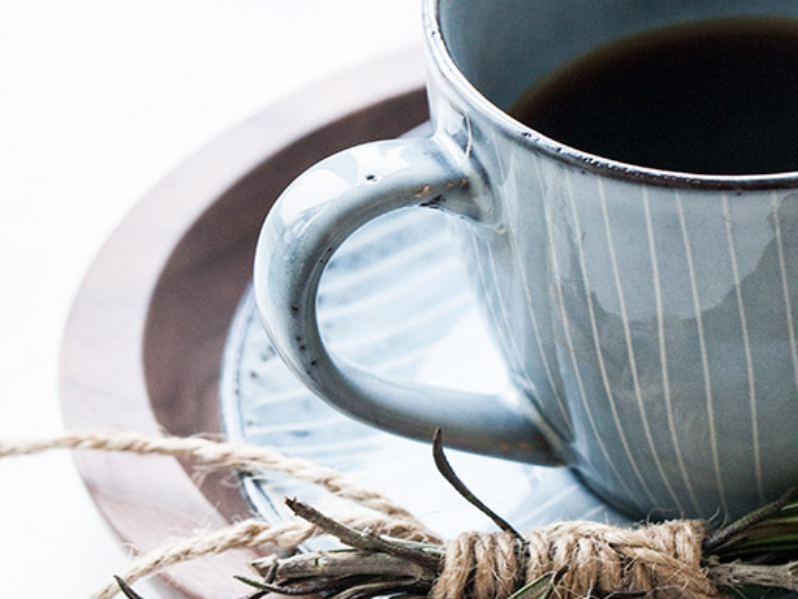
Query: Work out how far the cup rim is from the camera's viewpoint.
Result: 29.1 cm
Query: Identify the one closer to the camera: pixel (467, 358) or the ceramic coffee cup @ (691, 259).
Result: The ceramic coffee cup @ (691, 259)
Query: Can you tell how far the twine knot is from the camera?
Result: 31.6 cm
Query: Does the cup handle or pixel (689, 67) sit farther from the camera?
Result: Pixel (689, 67)
